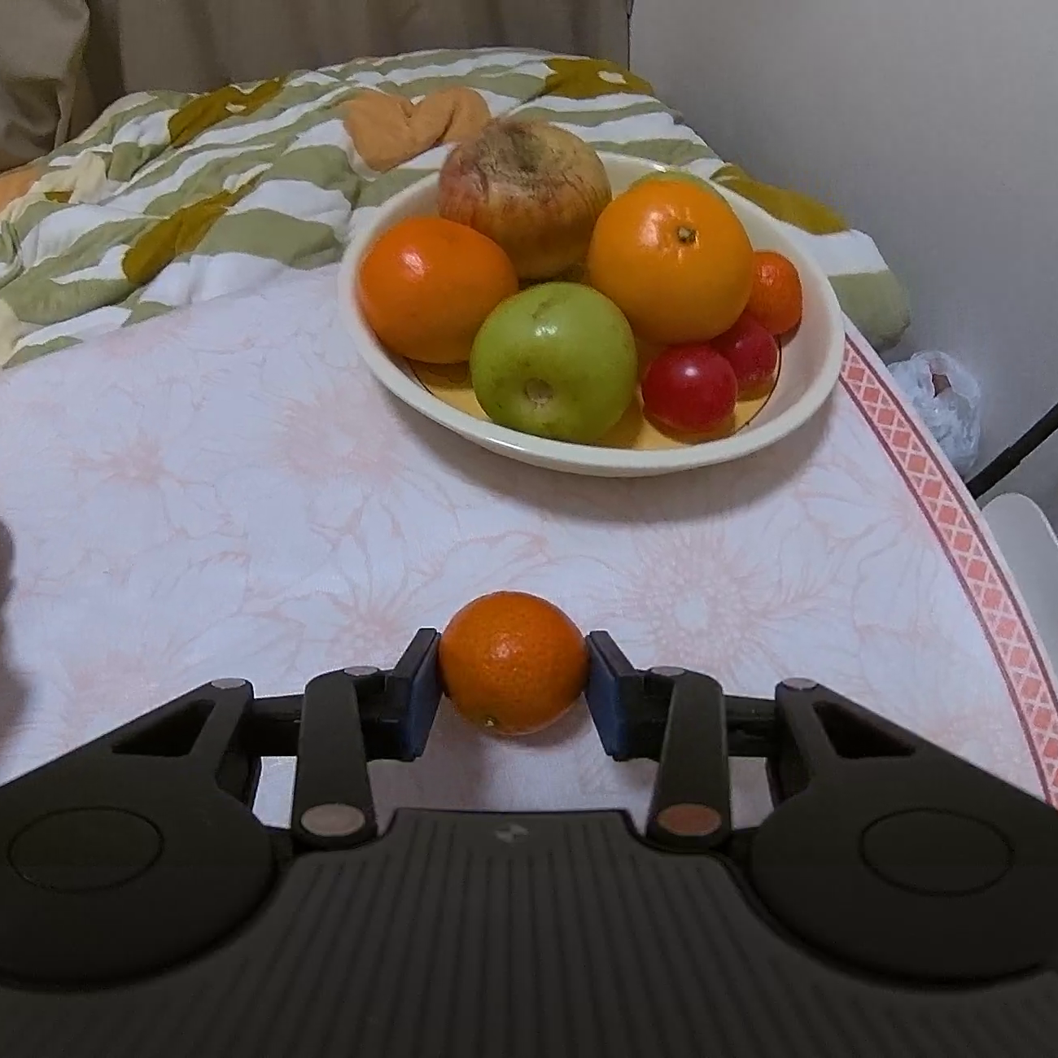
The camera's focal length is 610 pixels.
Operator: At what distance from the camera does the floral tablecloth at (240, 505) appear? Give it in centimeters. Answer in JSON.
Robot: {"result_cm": 20.1}
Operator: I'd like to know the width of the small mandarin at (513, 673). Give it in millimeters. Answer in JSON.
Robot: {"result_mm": 33}
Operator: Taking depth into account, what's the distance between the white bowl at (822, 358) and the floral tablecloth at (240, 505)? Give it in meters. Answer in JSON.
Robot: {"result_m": 0.217}
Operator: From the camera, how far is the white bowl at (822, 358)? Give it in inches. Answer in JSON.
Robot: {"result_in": 7.8}
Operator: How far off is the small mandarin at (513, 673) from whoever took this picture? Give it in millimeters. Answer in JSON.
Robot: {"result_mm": 124}
